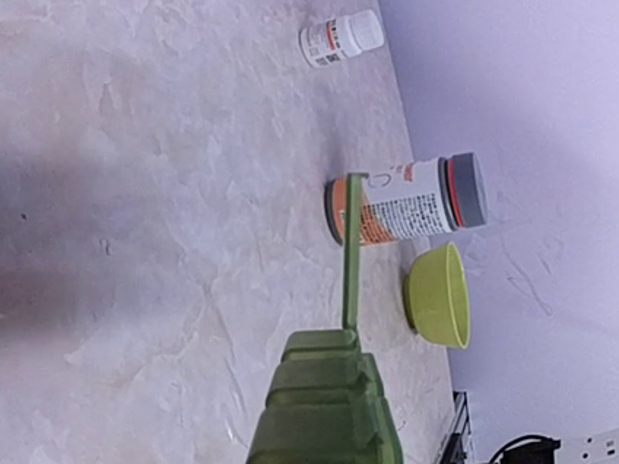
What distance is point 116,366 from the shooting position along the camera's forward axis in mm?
169

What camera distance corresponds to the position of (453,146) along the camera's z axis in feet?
2.393

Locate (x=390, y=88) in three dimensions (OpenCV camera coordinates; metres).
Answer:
(0.102, -0.181, 0.628)

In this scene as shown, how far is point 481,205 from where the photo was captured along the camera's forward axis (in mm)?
326

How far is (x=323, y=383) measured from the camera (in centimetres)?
9.7

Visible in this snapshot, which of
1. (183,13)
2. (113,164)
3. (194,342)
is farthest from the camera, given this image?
(183,13)

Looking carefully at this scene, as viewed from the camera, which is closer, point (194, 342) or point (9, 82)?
point (9, 82)

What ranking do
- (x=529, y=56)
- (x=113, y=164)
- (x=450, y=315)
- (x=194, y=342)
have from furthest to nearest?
(x=529, y=56) → (x=450, y=315) → (x=194, y=342) → (x=113, y=164)

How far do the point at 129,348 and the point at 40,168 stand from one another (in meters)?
0.071

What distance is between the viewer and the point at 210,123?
0.252 metres

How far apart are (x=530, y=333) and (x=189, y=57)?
0.647 m

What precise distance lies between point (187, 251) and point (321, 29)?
0.756 feet

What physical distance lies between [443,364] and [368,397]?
59.8 cm

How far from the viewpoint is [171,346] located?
19.9 cm

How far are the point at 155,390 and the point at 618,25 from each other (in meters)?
0.749

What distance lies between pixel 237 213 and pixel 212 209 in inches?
0.81

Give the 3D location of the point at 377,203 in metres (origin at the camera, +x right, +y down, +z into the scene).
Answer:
(0.046, -0.019, 0.350)

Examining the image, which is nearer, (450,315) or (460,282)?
(450,315)

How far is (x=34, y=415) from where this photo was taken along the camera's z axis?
0.441ft

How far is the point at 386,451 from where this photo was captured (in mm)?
73

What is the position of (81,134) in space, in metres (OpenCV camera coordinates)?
(-0.083, -0.035, 0.173)

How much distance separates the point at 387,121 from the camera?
588 mm
